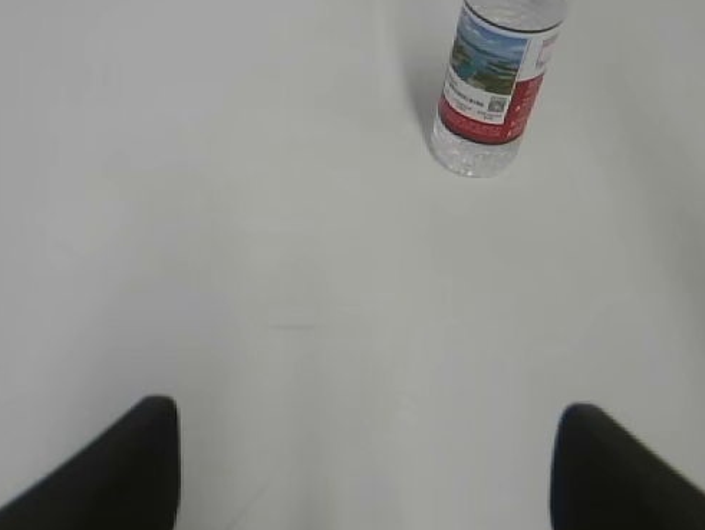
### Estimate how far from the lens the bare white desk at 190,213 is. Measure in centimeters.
Roughly 43.9 centimeters.

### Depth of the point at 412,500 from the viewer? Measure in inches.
Roughly 13.3 inches.

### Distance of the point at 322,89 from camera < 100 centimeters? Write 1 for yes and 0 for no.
1

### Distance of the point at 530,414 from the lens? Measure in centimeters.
Roughly 37.2 centimeters.

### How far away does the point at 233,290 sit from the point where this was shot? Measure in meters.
Roughly 0.405 meters.

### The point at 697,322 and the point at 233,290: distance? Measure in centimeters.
Roughly 27.3 centimeters.

